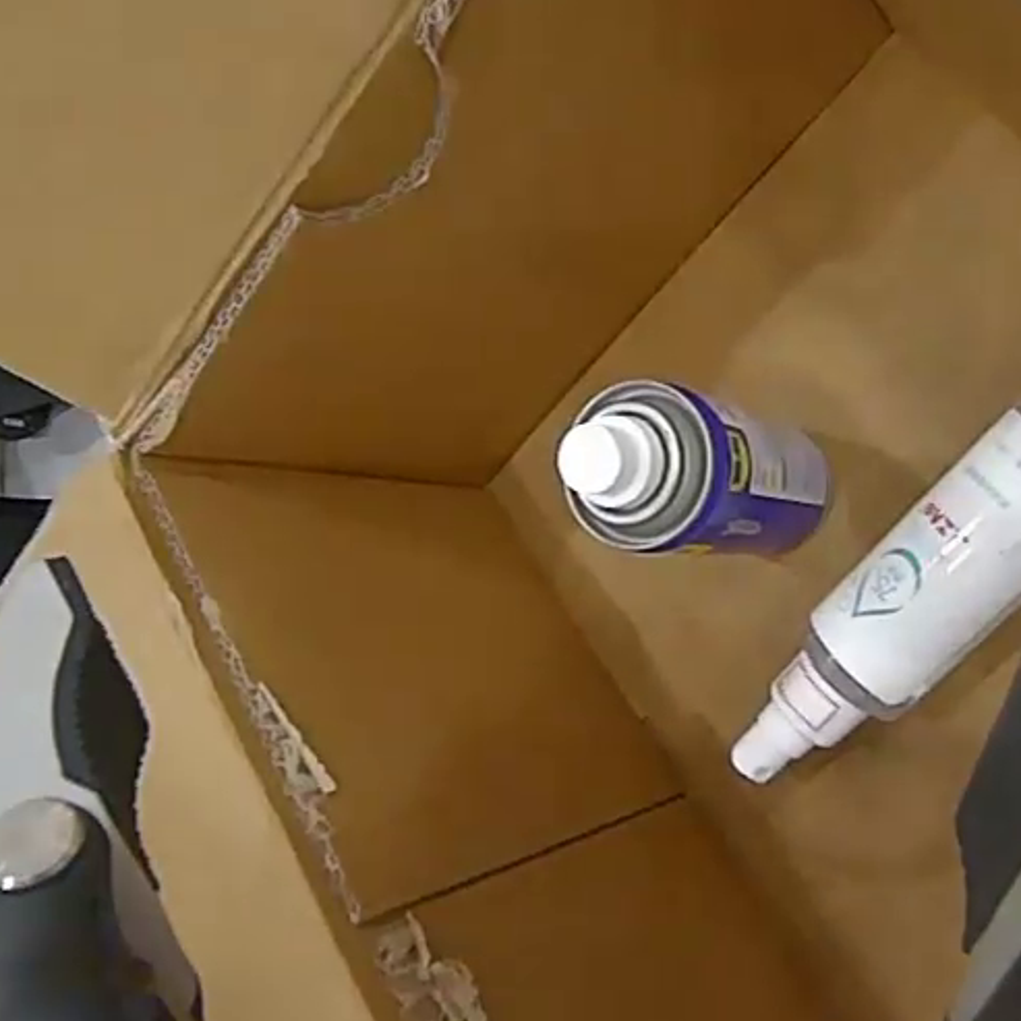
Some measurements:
Q: In the real world, how wide is the upright can? Use centimeters. Just the number.
A: 4.2
Q: Depth of the white spray bottle from the viewer? Use centimeters. Just the number.
A: 27.0
Q: Depth reading at the upright can? Use centimeters. Just the number.
A: 25.9
Q: Report the depth value at the open box. Use centimeters. Just the number.
A: 26.7
